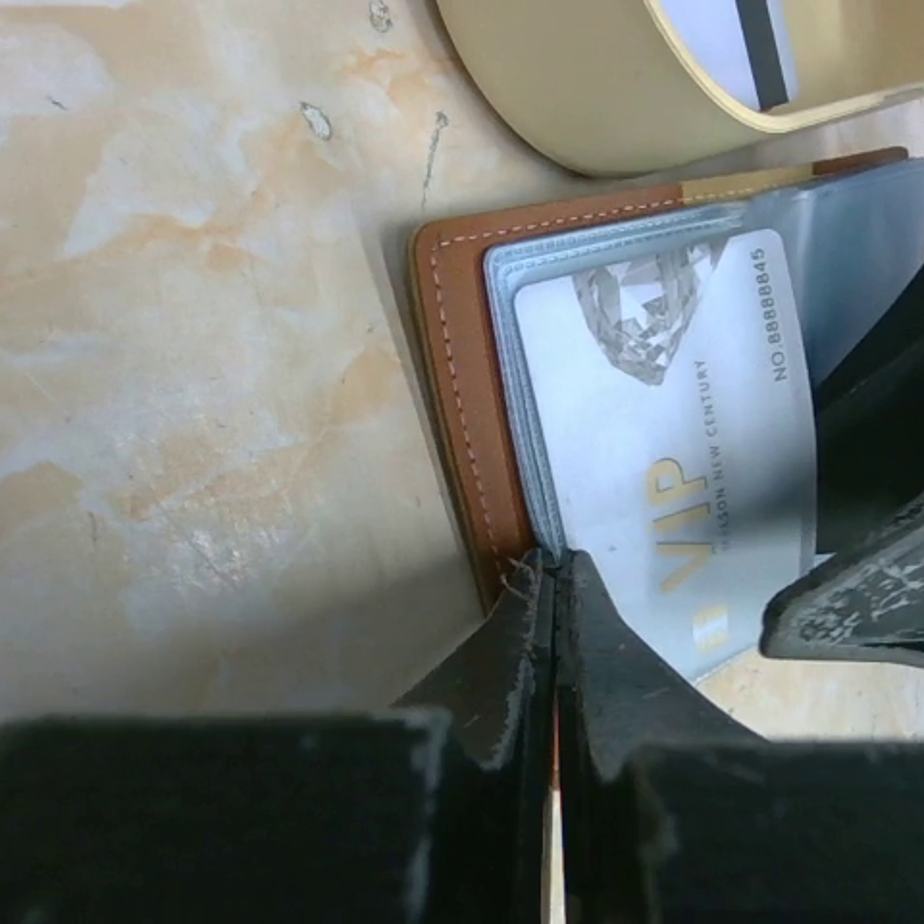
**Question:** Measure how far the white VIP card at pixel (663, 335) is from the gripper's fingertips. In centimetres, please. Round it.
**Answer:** ~5 centimetres

